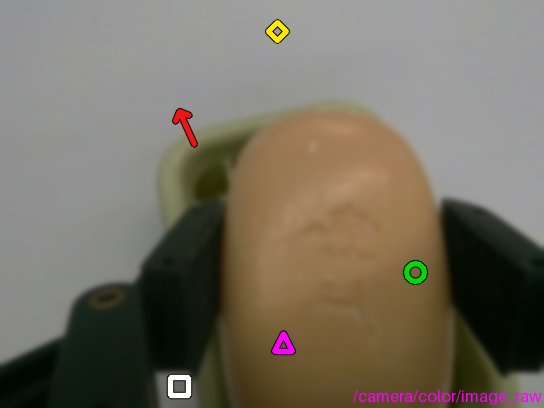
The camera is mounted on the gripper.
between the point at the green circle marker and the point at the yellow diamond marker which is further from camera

point at the yellow diamond marker

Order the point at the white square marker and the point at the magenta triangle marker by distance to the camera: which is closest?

point at the magenta triangle marker

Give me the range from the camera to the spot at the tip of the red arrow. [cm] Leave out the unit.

17.9

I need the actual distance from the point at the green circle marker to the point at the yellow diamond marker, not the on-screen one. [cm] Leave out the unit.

16.8

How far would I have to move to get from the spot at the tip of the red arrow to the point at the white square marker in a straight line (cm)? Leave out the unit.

11.9

